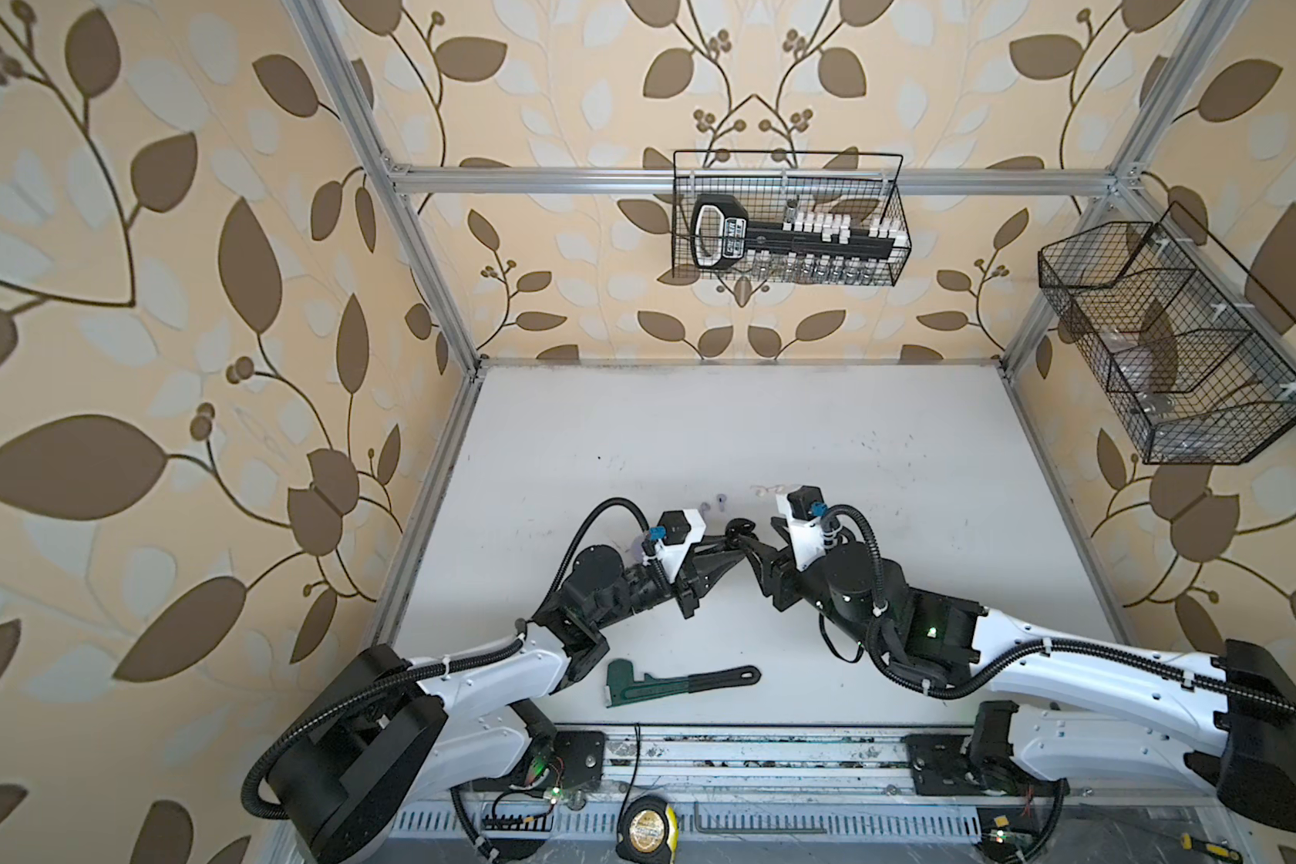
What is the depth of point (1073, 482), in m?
1.069
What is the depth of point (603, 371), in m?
1.221
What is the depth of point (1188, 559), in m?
0.816
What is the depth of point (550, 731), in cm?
66.4
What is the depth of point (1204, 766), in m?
0.464
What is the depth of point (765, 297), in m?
1.131
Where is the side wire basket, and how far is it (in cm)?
(1160, 329), 81.6 cm
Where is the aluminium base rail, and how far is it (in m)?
(759, 785), 0.743 m
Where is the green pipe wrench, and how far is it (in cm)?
(620, 688), 80.1 cm
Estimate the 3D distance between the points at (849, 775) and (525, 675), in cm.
46.5
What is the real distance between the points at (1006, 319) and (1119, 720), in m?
0.881
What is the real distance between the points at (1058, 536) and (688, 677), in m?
0.675
